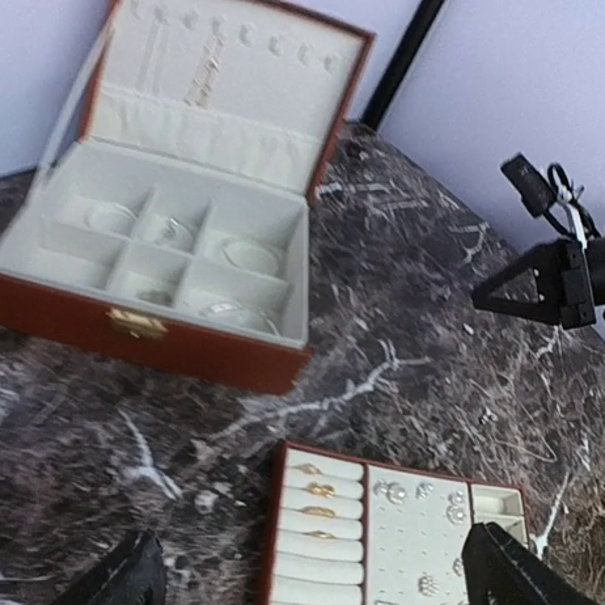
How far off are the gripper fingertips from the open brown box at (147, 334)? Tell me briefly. About 21.8 centimetres from the open brown box at (147, 334).
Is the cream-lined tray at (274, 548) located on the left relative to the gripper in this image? yes
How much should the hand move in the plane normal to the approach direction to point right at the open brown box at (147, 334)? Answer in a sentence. In the gripper frame, pointing the fingers straight at the open brown box at (147, 334) calls for a shift of 10.6 centimetres to the left and 3.7 centimetres down.
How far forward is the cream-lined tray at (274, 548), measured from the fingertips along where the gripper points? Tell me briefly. About 10.1 centimetres along the axis.
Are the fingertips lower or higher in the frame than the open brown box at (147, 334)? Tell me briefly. The fingertips are lower in the frame.
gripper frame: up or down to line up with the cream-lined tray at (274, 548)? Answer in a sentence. In the gripper's frame, pointing straight at the cream-lined tray at (274, 548) requires the gripper to move down.
